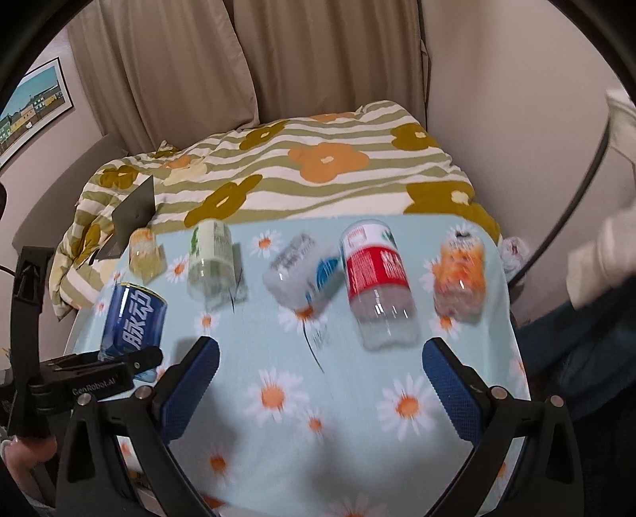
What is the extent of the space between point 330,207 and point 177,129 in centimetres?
149.0

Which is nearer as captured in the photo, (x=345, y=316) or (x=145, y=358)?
(x=145, y=358)

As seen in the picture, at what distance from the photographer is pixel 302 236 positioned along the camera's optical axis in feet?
0.894

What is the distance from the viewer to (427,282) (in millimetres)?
277

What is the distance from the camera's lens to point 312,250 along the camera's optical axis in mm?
256

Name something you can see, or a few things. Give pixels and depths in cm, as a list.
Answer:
- striped floral blanket (318,167): 80.3 cm
- dark laptop (134,214): 73.5 cm

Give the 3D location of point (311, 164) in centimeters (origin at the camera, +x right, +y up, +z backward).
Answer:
(-2.3, 37.9, -81.4)

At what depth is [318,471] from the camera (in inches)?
6.70

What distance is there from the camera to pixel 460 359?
0.214m

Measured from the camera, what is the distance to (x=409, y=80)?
101.3cm

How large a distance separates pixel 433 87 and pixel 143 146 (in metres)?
1.904

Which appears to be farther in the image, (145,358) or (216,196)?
(216,196)

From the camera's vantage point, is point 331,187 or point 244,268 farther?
point 331,187

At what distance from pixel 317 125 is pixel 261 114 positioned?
1.353ft

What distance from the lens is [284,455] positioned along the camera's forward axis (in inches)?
7.21

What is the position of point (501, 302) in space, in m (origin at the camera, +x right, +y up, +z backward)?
(0.198, -0.034, -0.208)

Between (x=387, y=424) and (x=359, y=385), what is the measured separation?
49 millimetres

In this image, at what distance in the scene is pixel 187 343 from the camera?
27.2 centimetres
